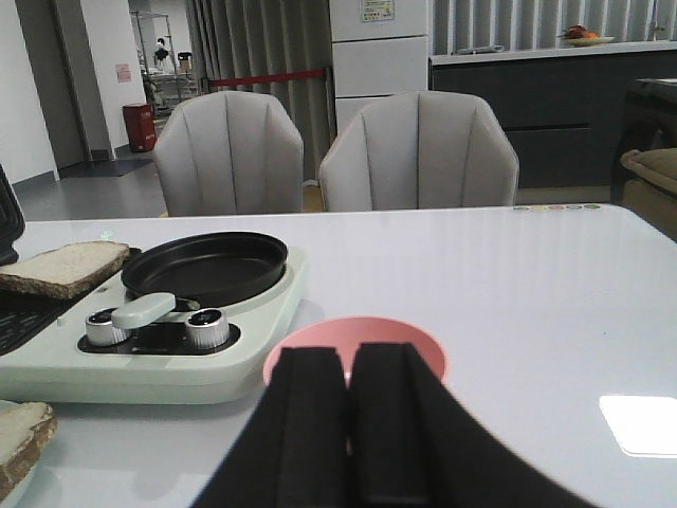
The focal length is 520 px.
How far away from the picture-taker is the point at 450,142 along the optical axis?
1.298m

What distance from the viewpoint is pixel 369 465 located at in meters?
0.079

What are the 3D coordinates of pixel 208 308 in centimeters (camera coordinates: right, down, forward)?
(-10.3, 5.4, 42.2)

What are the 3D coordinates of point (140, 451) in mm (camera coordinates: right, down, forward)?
(-145, 155, 390)

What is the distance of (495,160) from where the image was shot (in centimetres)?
120.6

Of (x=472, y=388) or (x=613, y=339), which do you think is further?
(x=613, y=339)

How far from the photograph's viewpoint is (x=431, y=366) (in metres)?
0.378

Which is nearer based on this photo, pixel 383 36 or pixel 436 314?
pixel 436 314

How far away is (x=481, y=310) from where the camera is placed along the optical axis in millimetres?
557

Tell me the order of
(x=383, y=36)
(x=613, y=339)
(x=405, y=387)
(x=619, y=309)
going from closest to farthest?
(x=405, y=387)
(x=613, y=339)
(x=619, y=309)
(x=383, y=36)

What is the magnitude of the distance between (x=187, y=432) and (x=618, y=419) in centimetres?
32.3

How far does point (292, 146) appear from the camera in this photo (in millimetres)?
1703

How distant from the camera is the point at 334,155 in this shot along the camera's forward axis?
1.294m

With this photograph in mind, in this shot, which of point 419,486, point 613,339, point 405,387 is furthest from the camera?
point 613,339

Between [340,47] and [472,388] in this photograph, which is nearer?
[472,388]

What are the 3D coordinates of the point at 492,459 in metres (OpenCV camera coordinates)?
(0.022, 0.030, 0.073)

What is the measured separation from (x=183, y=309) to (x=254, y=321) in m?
0.069

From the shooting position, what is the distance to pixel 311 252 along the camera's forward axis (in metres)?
0.749

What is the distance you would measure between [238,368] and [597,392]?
0.282 m

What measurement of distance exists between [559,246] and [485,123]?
1.987 ft

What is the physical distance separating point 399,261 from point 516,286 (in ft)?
0.510

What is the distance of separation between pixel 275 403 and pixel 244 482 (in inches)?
0.81

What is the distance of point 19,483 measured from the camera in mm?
319
